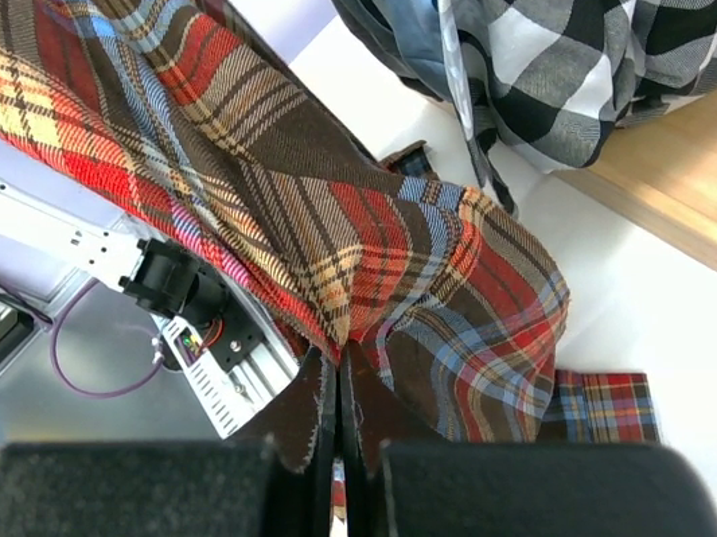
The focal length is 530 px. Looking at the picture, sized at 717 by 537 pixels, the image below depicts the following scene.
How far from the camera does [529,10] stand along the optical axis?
245 millimetres

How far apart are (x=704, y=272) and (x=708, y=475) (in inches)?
6.93

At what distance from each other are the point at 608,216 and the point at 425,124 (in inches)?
10.35

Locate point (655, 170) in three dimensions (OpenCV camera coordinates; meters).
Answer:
(0.294, -0.097, 0.526)

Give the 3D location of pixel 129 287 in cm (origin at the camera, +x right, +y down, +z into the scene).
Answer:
(-25.5, 2.1, 57.8)

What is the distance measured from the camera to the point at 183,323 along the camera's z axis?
72.8 cm

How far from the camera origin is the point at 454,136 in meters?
0.66

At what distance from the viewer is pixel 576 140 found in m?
0.32

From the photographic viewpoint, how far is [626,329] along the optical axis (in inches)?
19.14

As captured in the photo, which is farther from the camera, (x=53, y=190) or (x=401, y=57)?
(x=53, y=190)

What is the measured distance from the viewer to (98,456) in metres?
0.03

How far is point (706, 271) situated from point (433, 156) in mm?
321

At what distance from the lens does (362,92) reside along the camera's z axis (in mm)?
769

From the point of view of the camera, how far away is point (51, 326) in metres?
0.86

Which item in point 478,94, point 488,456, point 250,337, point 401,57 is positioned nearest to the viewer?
point 488,456

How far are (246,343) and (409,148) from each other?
0.32 metres

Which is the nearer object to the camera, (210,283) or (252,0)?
(210,283)

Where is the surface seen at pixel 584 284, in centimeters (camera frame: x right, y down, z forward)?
(22.1, 1.6, 51.9)

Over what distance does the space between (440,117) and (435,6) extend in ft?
1.34

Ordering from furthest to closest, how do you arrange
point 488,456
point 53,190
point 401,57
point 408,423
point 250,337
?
point 53,190
point 250,337
point 401,57
point 408,423
point 488,456

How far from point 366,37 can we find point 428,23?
0.531 ft

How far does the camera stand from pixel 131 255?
58.6cm

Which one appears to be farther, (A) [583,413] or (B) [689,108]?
(B) [689,108]
